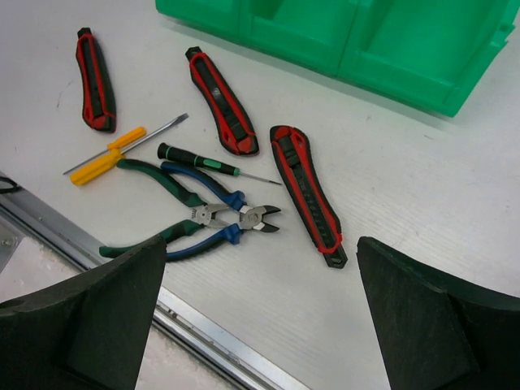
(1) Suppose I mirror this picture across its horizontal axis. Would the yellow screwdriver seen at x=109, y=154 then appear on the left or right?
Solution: left
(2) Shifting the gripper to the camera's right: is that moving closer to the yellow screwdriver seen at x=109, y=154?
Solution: no
